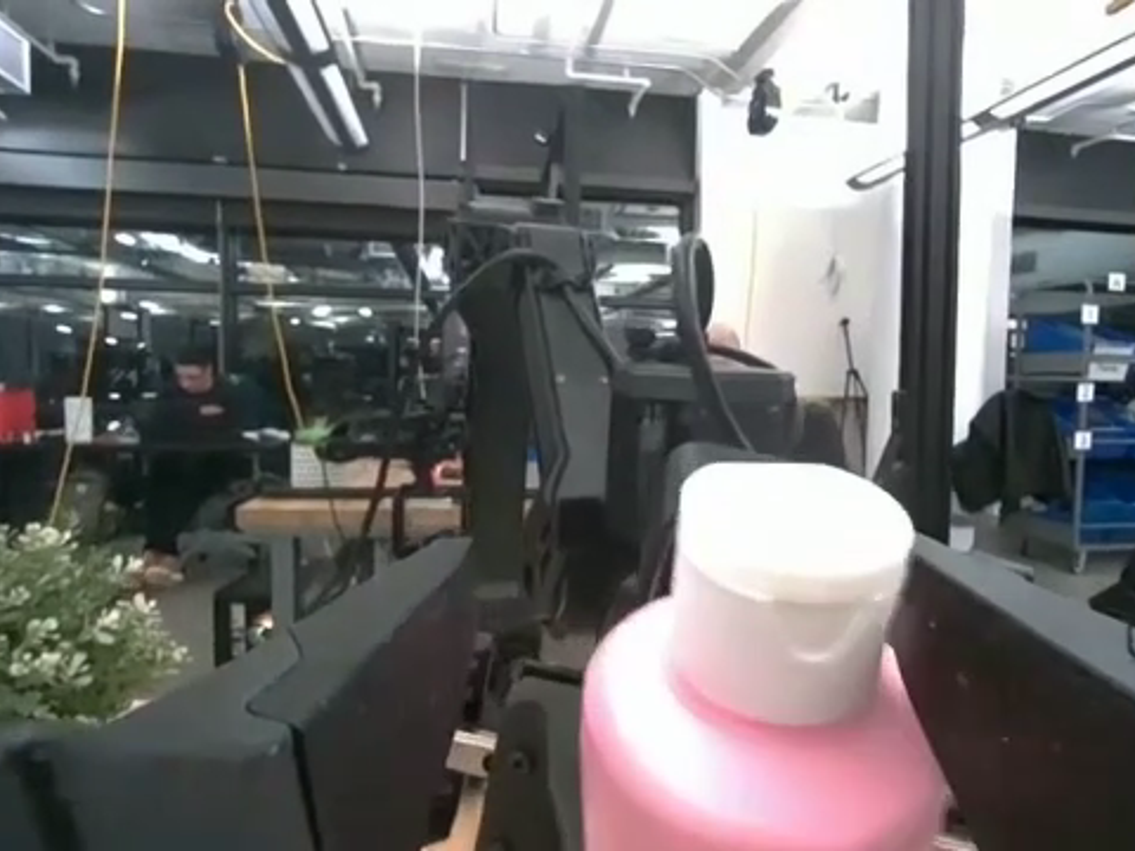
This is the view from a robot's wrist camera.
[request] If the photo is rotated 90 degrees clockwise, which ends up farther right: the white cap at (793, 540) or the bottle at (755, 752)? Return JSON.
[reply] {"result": "the white cap"}
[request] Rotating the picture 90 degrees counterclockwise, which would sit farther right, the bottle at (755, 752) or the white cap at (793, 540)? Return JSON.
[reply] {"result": "the bottle"}
